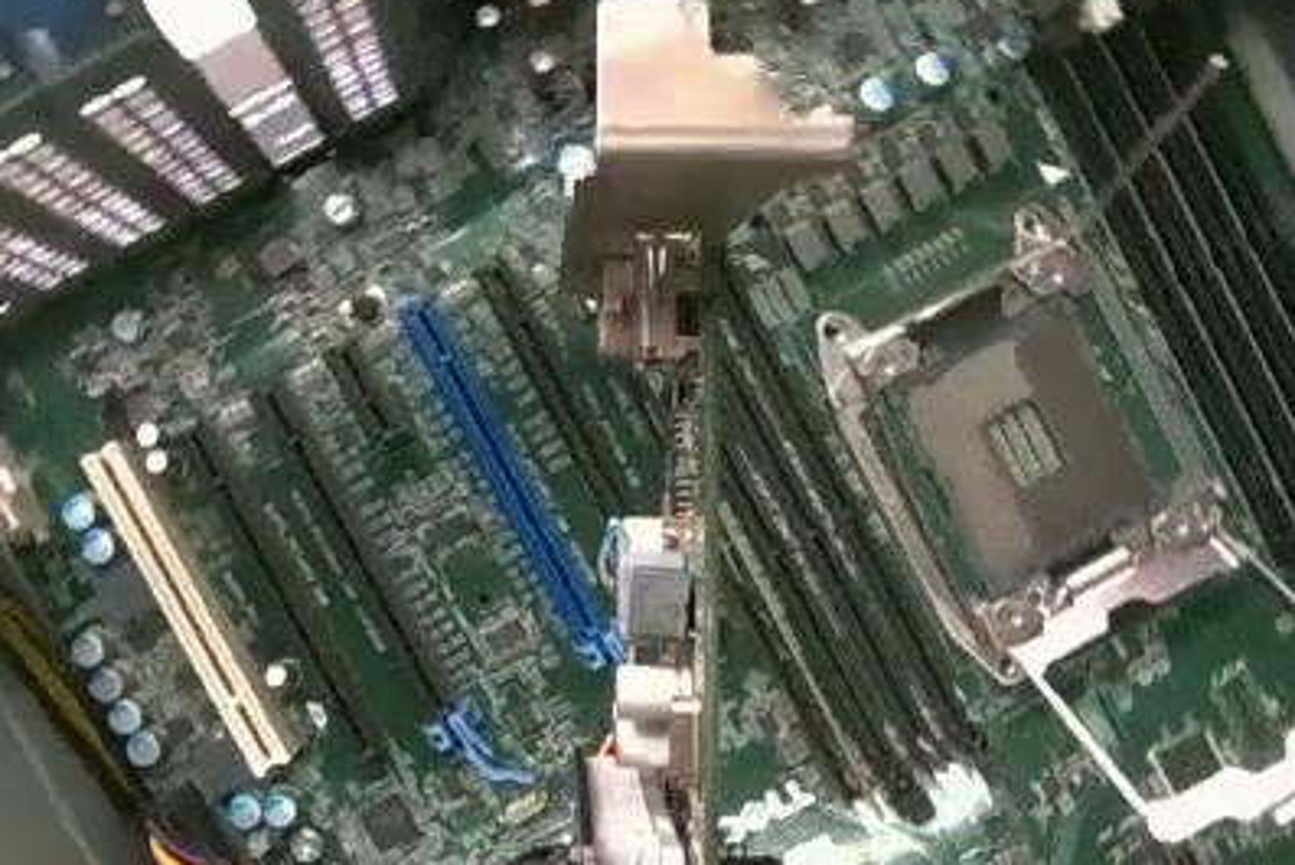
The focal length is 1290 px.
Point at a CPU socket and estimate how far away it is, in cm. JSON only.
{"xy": [1032, 455], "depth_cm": 31.8}
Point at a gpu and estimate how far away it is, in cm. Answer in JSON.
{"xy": [650, 703], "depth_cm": 14.6}
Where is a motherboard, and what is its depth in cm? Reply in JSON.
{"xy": [376, 602], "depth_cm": 31.0}
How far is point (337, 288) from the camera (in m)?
0.313
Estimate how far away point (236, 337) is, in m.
0.312
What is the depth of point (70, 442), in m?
0.312
